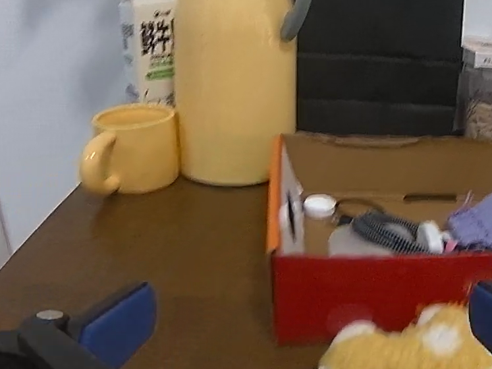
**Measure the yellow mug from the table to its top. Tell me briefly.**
It's 0.076 metres tall.

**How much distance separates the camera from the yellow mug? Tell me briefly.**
Approximately 0.494 metres.

